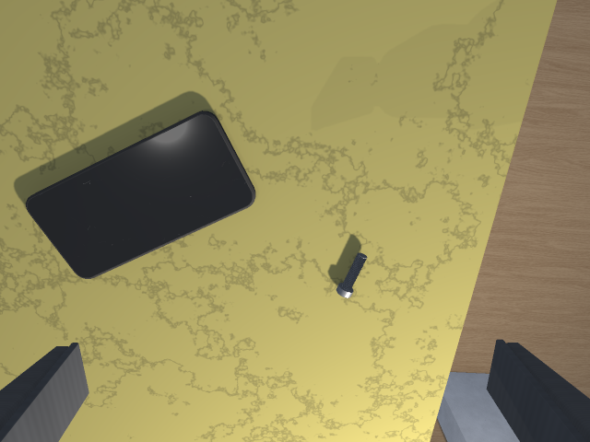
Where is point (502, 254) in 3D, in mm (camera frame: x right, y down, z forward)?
(677, 110, 1311)

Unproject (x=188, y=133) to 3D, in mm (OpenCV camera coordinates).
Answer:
(-68, -56, 258)

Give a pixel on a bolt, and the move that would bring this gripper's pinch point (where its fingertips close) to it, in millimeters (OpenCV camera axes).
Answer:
(351, 276), offset (43, 10, 211)

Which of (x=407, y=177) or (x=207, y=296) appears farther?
(x=207, y=296)

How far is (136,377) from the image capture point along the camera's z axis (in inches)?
13.36

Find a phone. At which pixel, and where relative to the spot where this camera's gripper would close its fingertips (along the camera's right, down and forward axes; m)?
(144, 196), offset (-0.101, -0.048, 0.184)

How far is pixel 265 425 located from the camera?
0.36 m

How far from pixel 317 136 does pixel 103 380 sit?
27.0 cm

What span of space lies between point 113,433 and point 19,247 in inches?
7.45

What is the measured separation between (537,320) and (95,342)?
150.8cm

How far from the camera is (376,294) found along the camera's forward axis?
0.32 meters

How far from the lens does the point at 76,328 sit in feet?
1.05

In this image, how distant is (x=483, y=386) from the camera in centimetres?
142.6

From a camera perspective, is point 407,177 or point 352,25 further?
point 407,177

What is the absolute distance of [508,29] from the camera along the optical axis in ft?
0.82

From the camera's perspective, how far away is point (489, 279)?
1344mm

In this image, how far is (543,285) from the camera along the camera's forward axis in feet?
4.46

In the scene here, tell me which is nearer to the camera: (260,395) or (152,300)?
(152,300)

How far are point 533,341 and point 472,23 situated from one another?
4.974 ft
